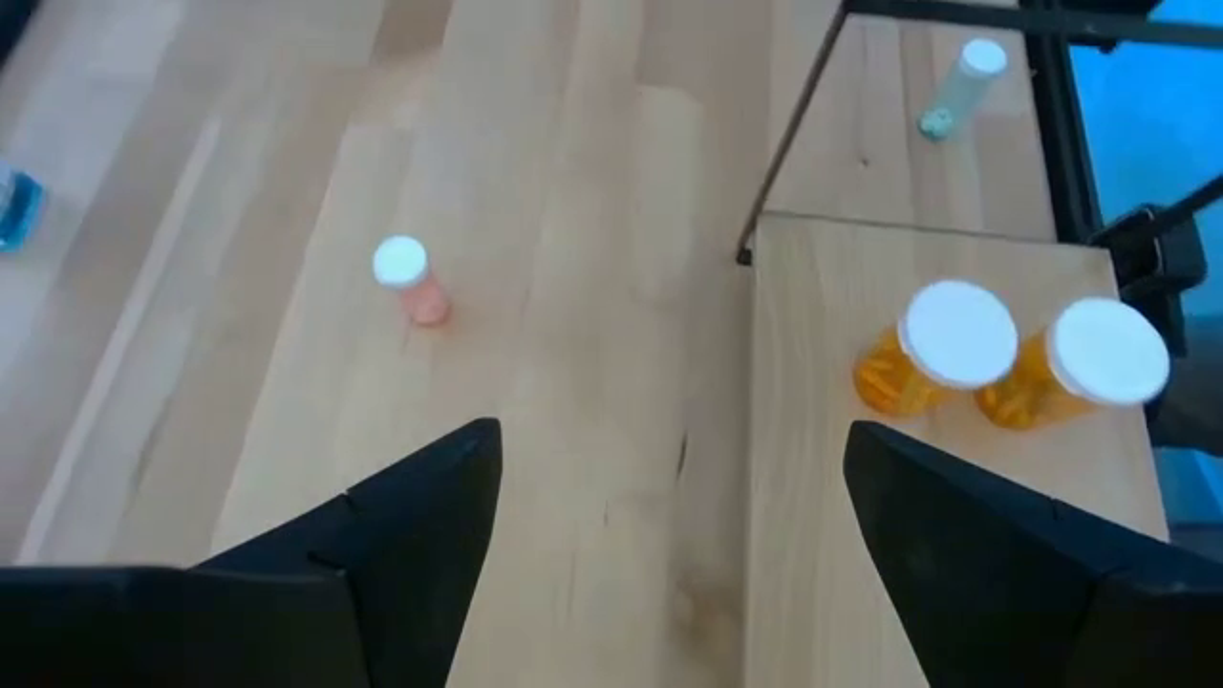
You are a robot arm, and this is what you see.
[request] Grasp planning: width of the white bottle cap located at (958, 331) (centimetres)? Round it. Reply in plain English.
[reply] Roughly 5 cm.
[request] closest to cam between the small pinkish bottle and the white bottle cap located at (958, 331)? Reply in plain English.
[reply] The white bottle cap, by the look of it.
